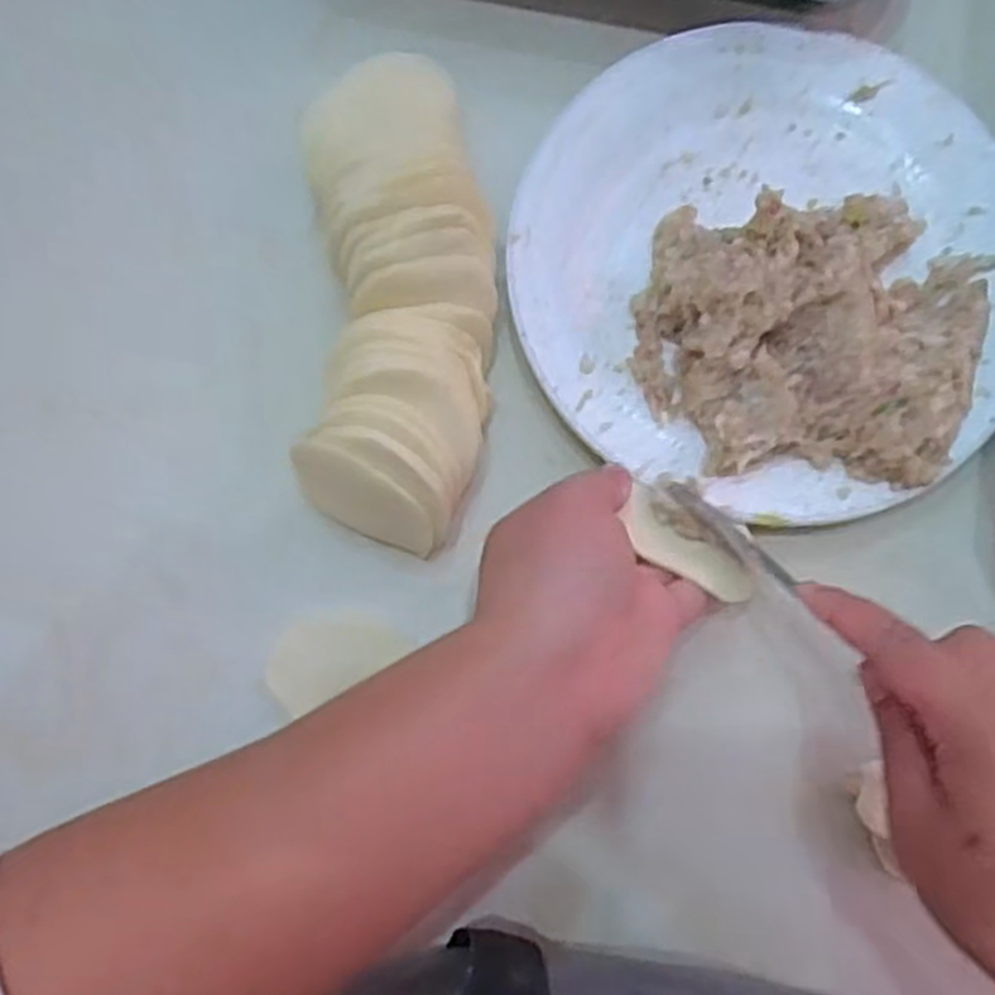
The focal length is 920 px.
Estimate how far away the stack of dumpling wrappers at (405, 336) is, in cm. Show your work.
Edge pixels: (405, 54), (387, 544)
True size ≈ 20.8 cm
Size in pixels = √((405 − 387)² + (544 − 54)²) = 490 px
Distance = focal length × true size / size in pixels = 920 × 20.8 / 490 = 39.1 cm
